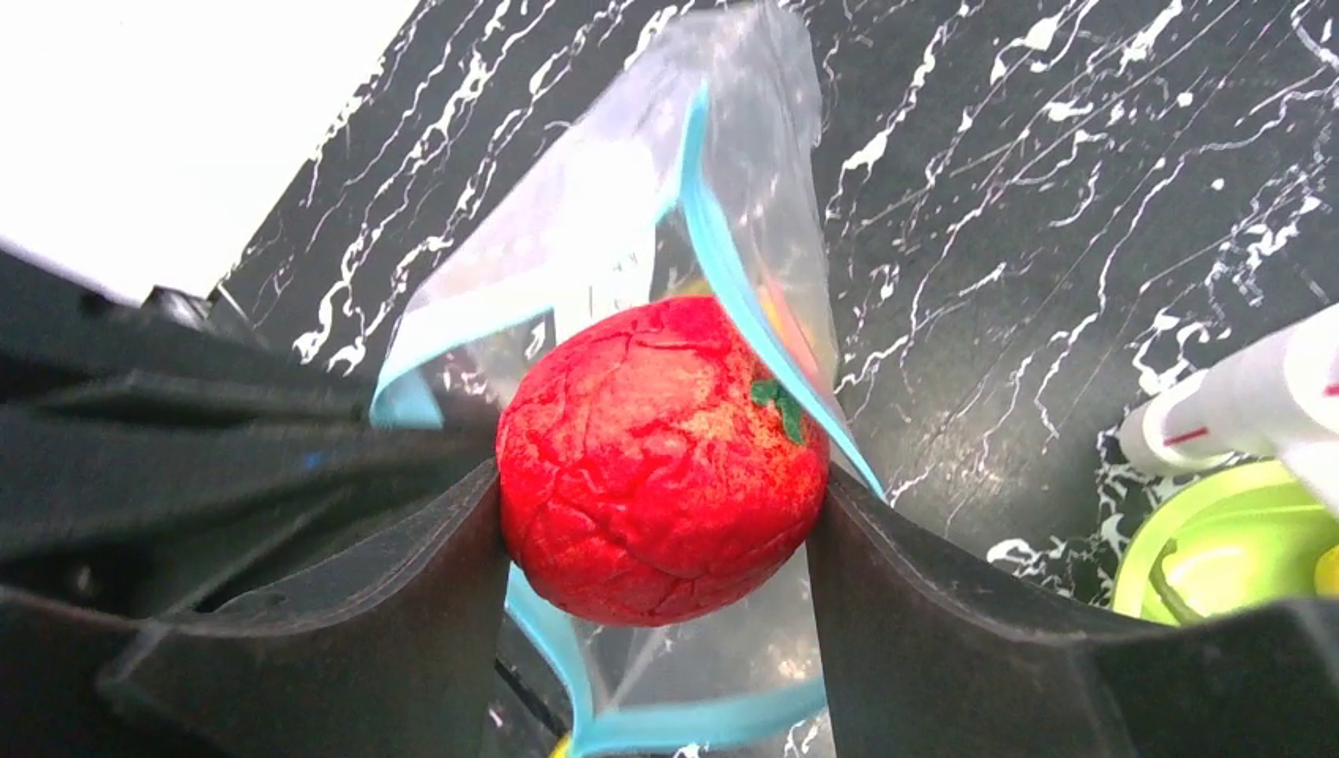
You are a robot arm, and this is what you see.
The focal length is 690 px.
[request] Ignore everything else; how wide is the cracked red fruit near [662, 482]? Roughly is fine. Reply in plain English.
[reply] Width-wise, the cracked red fruit near [662, 482] comes in at 56 millimeters.
